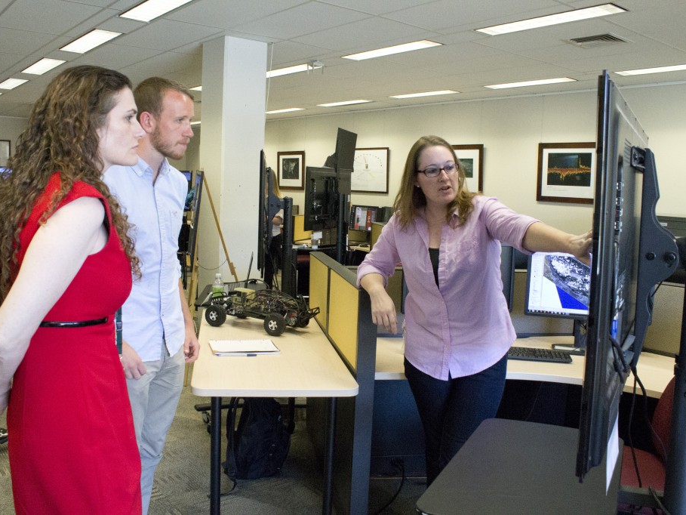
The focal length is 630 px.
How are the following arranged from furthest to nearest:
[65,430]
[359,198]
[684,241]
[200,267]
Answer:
[359,198] → [200,267] → [65,430] → [684,241]

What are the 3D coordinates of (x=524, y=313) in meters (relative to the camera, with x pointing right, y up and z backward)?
(0.82, -0.25, -2.89)

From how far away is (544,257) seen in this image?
275cm

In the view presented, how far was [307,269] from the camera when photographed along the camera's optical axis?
5.83 m

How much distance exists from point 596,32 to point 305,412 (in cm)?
342

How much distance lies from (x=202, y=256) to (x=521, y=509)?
500 centimetres

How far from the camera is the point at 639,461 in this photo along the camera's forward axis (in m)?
2.13

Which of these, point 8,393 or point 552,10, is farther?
point 552,10

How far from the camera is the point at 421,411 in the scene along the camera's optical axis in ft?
6.59

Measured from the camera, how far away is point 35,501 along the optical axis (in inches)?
46.8

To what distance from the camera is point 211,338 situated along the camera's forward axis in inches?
102

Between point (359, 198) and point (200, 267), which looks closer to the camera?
point (200, 267)

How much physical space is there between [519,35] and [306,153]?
6.81 m

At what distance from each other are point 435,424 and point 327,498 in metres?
0.55

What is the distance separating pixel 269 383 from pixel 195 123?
12.5 meters

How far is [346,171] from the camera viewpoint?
361cm

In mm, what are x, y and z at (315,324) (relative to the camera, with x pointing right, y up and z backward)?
(-125, -306, -2906)

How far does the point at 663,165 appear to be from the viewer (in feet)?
21.8

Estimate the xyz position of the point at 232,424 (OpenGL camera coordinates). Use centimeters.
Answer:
(-50, -75, -283)

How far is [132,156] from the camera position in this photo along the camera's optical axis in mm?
1316

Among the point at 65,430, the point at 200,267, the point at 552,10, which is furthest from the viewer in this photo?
the point at 200,267

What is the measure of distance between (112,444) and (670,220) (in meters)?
4.56

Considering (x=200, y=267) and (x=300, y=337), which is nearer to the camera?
(x=300, y=337)
